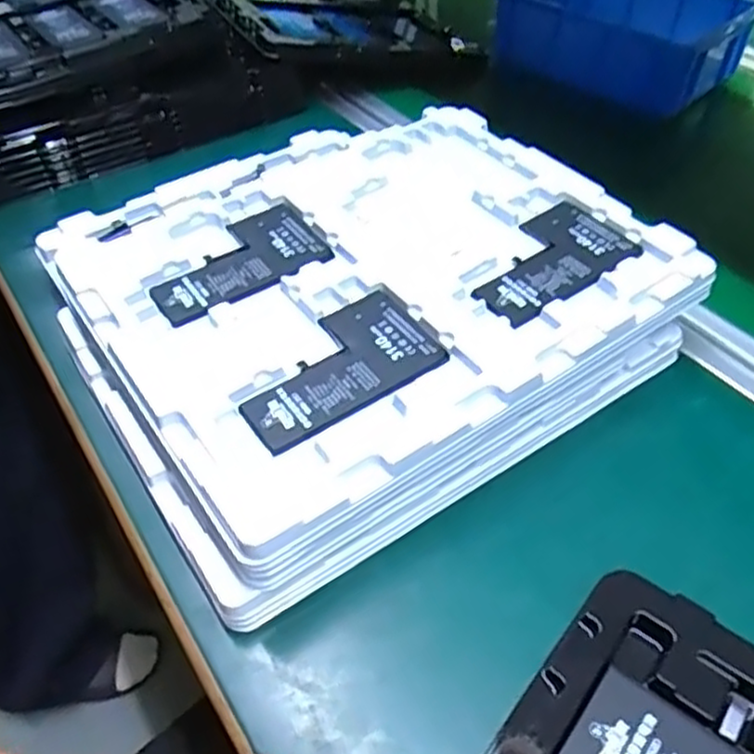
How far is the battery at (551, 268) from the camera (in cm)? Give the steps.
Edge pixels: (476, 299), (604, 222)
Physical size ≈ 7.9 cm
Size in pixels = sqrt((604 - 476)^2 + (299 - 222)^2) = 149 px
Focal length ≈ 700 px
Distance = focal length * physical size / size in pixels = 700 * 7.9 / 149 = 37.1 cm
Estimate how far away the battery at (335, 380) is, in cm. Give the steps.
Edge pixels: (244, 419), (419, 323)
Physical size ≈ 9.3 cm
Size in pixels = sqrt((419 - 244)^2 + (419 - 323)^2) = 200 px
Distance = focal length * physical size / size in pixels = 700 * 9.3 / 200 = 32.6 cm
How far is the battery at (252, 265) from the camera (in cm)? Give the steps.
Edge pixels: (152, 300), (312, 229)
Physical size ≈ 9.5 cm
Size in pixels = sqrt((312 - 152)^2 + (300 - 229)^2) = 175 px
Distance = focal length * physical size / size in pixels = 700 * 9.5 / 175 = 38.0 cm
